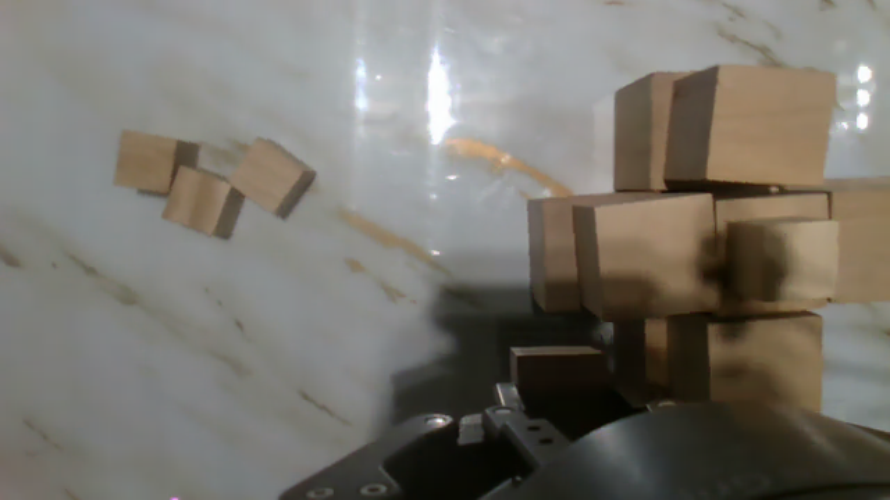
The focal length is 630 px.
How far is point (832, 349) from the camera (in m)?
0.383
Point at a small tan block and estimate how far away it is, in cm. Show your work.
Pixel: (205, 202)
Edge pixels: (195, 230), (215, 175)
Size in pixels = √((215 - 195)² + (230 - 175)²) = 59 px
Physical size ≈ 3.1 cm
Depth = focal length · physical size / size in pixels = 630 · 3.1 / 59 = 33.1 cm
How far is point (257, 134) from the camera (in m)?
0.363
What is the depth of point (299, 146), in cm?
36.4
